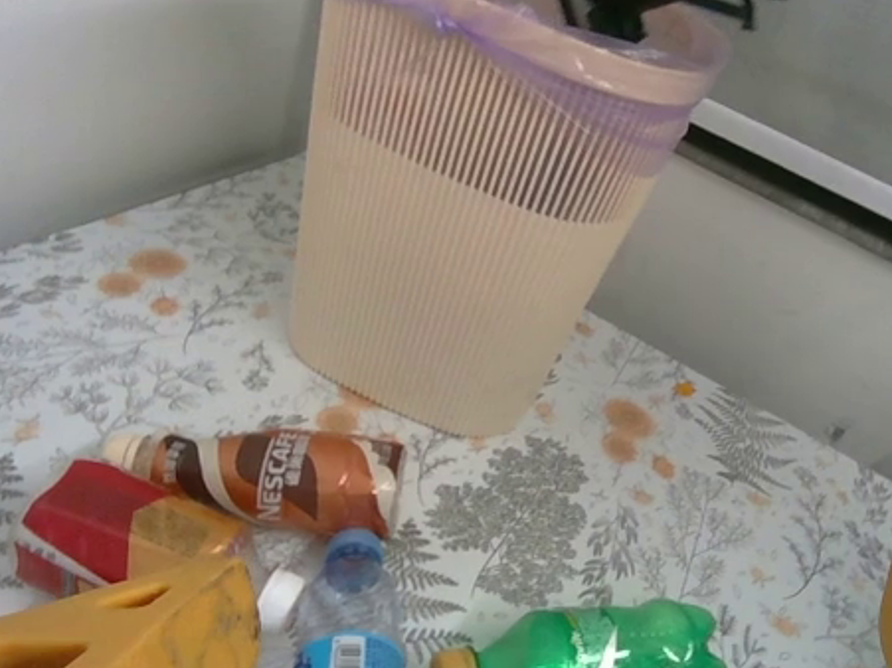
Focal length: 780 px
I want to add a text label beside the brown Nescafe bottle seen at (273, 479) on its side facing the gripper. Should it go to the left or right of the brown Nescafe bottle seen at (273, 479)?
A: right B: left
A
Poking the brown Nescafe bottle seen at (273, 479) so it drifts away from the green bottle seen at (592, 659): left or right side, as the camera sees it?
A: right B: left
A
